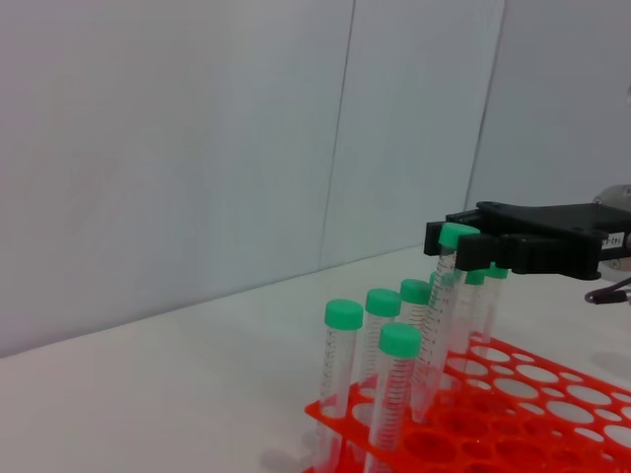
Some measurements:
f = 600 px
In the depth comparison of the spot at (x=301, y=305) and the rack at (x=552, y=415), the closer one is the rack at (x=552, y=415).
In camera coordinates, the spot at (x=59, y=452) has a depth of 14.2 inches.
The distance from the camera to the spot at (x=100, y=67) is 18.4 inches.
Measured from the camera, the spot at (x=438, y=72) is 33.4 inches away.
